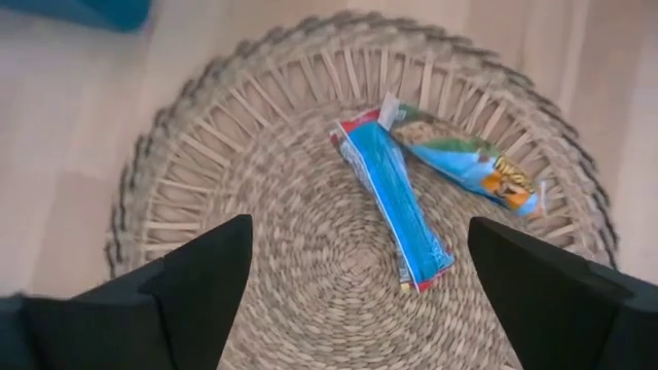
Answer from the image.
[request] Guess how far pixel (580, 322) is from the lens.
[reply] 6.4 centimeters.
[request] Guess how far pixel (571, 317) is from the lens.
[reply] 6.6 centimeters.
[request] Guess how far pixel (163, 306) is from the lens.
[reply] 6.1 centimeters.
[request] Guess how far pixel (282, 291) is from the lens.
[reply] 24.4 centimeters.
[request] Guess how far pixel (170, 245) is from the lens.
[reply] 24.4 centimeters.
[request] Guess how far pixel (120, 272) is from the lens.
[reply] 23.8 centimeters.
